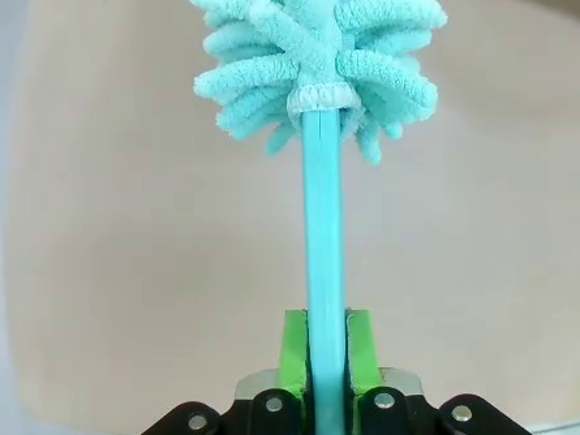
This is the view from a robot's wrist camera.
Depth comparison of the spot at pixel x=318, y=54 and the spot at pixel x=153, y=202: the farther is the spot at pixel x=153, y=202.
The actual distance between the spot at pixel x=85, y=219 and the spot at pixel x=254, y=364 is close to 7.4 in.
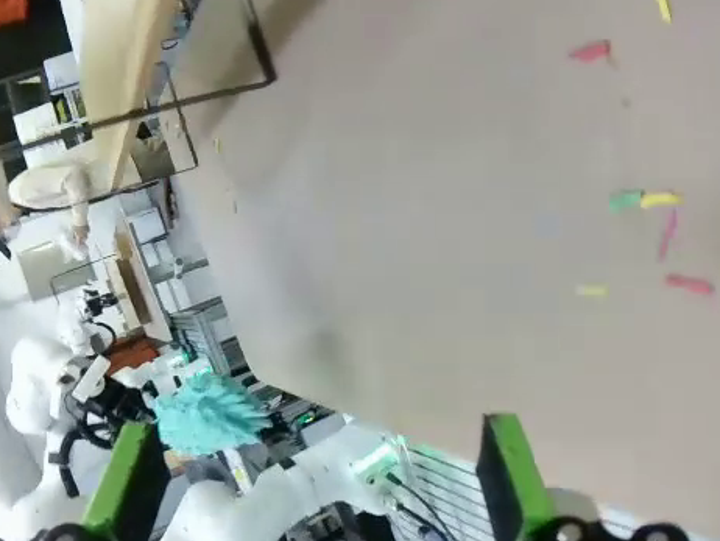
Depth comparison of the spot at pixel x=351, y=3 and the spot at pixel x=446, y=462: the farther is the spot at pixel x=446, y=462.
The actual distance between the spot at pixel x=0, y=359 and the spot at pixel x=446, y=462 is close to 208.9 in.
